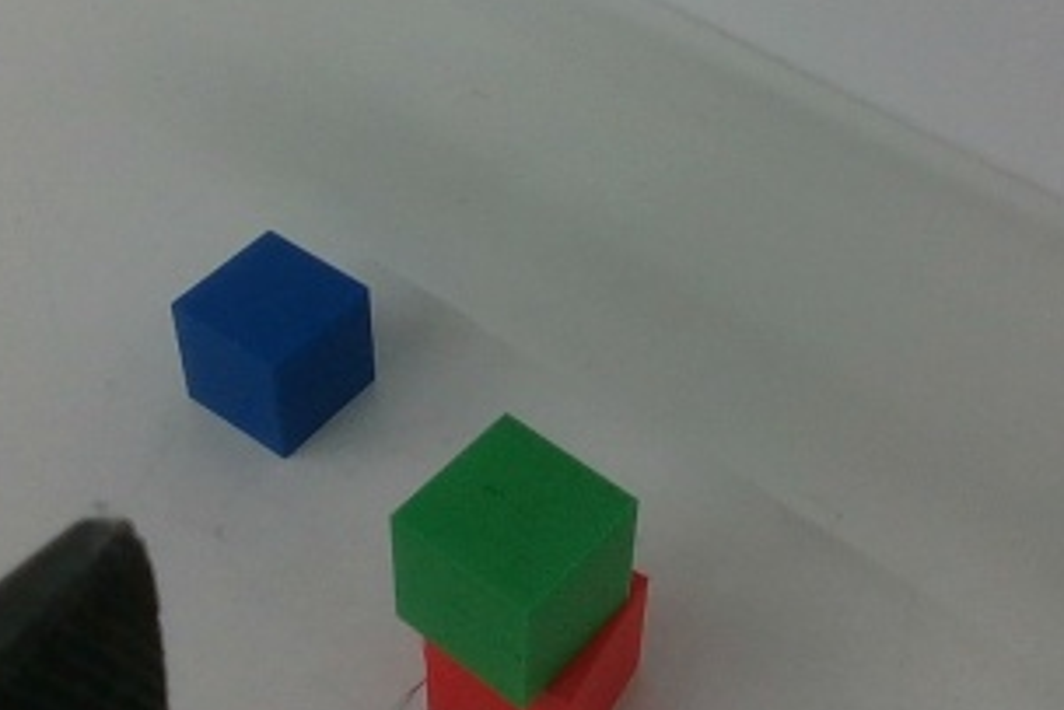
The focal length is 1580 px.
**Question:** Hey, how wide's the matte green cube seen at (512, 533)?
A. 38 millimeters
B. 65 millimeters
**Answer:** B

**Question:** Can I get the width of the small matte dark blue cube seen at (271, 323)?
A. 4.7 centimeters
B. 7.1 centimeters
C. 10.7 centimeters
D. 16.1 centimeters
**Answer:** B

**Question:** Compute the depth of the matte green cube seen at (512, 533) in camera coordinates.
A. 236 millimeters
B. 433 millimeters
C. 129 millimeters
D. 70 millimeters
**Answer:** B

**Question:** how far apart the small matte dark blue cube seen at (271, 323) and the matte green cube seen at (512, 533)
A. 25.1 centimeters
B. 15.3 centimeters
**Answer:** B

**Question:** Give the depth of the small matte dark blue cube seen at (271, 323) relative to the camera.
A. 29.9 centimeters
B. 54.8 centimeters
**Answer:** B

